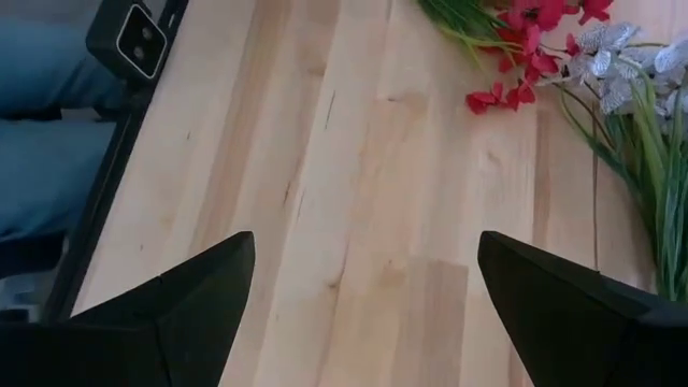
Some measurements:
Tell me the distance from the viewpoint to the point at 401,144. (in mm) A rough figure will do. 276
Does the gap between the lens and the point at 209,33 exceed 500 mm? no
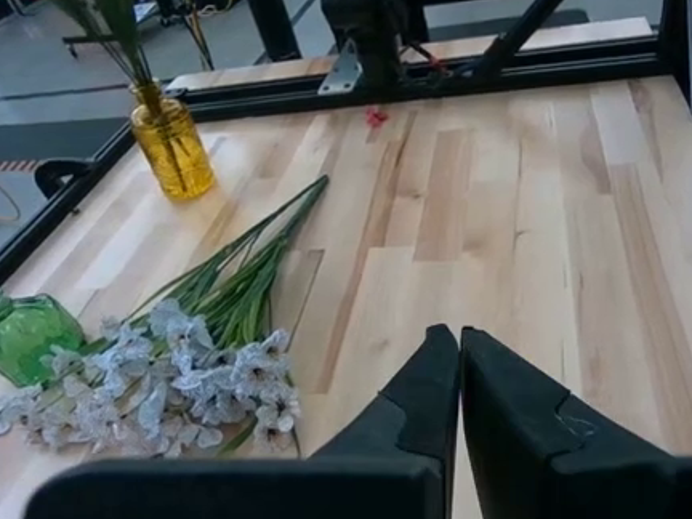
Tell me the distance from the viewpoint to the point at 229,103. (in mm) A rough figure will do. 767
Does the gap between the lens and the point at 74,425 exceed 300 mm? yes
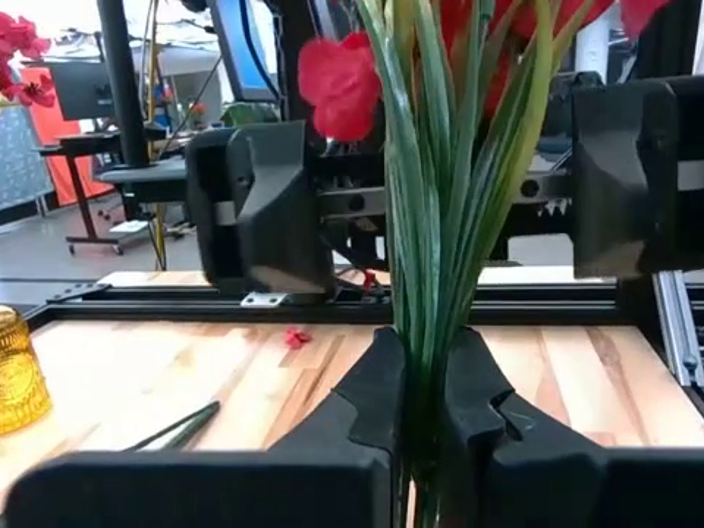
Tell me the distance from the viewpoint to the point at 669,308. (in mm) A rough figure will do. 417
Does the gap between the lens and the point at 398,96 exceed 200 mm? no
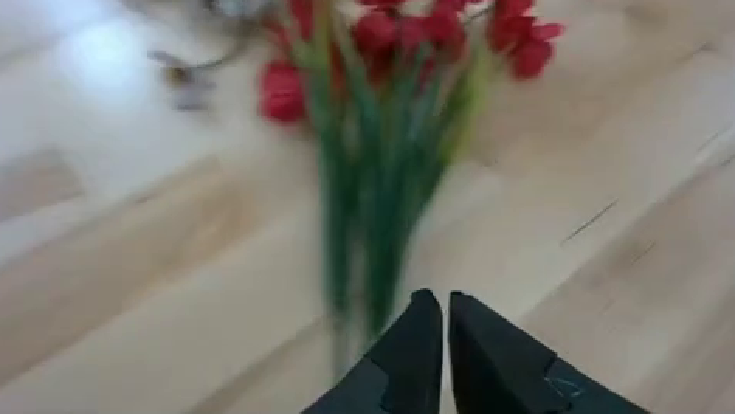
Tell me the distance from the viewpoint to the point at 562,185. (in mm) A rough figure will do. 211
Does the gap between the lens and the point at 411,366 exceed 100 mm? no
